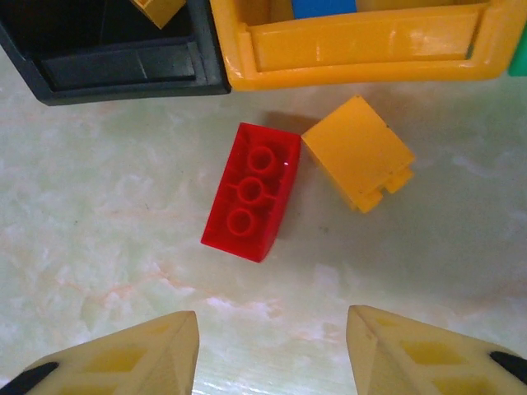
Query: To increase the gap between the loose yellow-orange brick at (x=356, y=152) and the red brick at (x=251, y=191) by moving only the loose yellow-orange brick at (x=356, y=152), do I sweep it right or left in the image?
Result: Right.
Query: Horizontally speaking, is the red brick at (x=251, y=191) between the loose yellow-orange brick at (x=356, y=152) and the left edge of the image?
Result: Yes.
